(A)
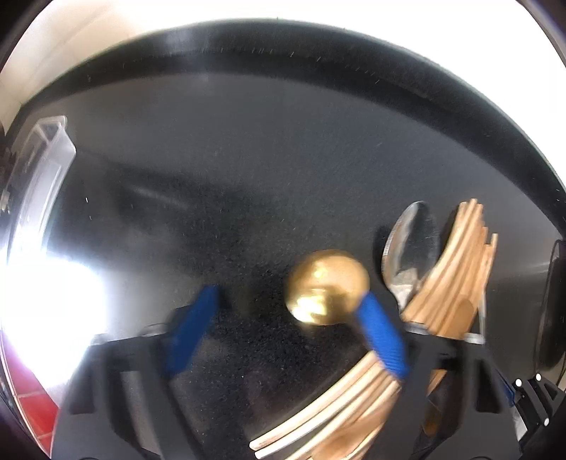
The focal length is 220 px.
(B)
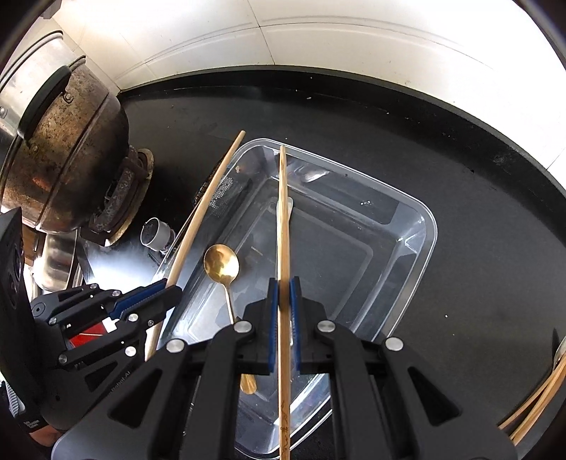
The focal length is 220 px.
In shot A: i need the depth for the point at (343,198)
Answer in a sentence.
I'd say 11.5 cm.
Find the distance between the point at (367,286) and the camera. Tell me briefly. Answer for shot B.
Around 16.7 cm.
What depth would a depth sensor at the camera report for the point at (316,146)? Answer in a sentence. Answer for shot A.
It's 11.7 cm away.
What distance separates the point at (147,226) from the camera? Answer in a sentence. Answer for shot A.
That's 9.8 cm.
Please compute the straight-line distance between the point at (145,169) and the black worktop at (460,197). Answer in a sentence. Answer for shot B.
They're about 42.2 cm apart.
